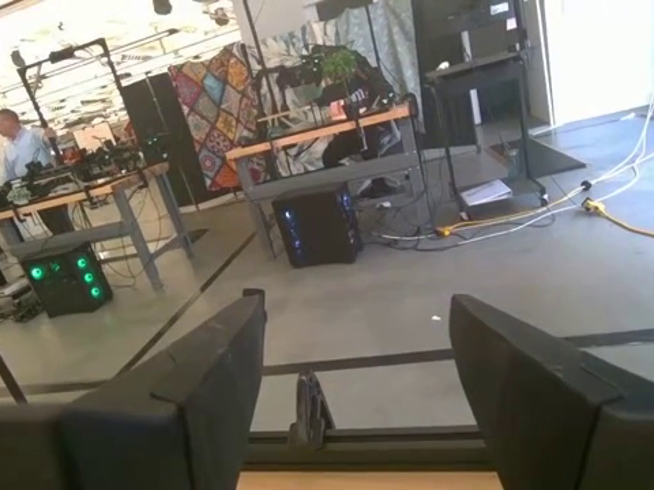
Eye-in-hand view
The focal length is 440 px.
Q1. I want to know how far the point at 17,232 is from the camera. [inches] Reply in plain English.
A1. From the lens, the point at 17,232 is about 130.0in away.

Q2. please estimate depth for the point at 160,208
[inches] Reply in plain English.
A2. The point at 160,208 sits 148.0in from the camera.

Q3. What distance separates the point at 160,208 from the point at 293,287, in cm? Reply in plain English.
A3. A string stretched from the point at 160,208 to the point at 293,287 would measure 167.8cm.

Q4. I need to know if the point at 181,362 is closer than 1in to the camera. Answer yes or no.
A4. no

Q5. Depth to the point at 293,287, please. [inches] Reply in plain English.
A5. The point at 293,287 has a depth from the camera of 108.6in.

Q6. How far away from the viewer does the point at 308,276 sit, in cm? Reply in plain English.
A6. The point at 308,276 lies at roughly 284.7cm from the camera.

